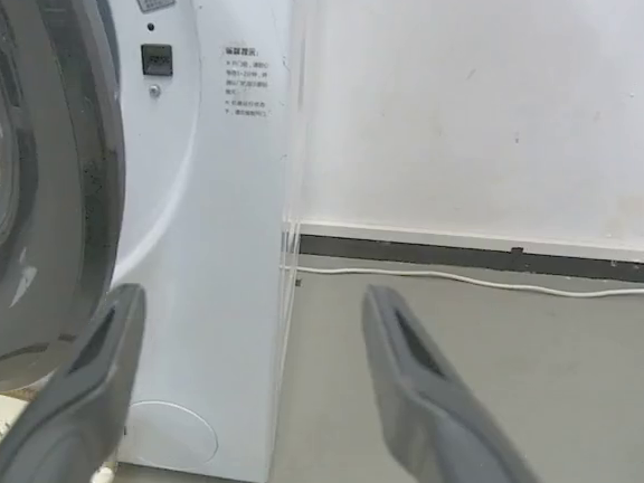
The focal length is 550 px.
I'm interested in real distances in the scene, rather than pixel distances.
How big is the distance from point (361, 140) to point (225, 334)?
55.9cm

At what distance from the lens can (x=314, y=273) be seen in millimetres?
1029

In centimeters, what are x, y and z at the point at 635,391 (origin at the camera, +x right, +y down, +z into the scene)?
(44.5, 21.7, 83.7)

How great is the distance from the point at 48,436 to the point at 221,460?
562 mm

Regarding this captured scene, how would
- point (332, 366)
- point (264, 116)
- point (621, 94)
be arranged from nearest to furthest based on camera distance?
point (264, 116), point (332, 366), point (621, 94)

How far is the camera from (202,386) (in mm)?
526

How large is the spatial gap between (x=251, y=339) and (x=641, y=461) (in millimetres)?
553

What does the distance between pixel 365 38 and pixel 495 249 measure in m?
0.44

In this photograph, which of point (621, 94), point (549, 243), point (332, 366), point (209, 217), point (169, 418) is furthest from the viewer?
point (549, 243)

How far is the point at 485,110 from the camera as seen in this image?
36.68 inches

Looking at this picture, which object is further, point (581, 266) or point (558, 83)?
point (581, 266)

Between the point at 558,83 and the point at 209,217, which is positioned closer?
the point at 209,217

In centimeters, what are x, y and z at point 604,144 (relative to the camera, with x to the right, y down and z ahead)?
(44.9, -15.4, 95.9)

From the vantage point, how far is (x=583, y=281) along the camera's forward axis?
1.06 metres

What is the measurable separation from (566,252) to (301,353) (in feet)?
1.72

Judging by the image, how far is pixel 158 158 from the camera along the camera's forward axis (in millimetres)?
424

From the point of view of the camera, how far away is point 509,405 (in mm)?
788

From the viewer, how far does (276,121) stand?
389 mm

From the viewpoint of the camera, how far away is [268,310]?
474 mm

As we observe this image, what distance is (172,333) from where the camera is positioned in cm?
49.3

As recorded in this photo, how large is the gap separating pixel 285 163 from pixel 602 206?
2.566ft

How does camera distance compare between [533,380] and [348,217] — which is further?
[348,217]

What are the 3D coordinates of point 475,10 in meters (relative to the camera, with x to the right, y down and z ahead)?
(0.222, -0.339, 0.862)
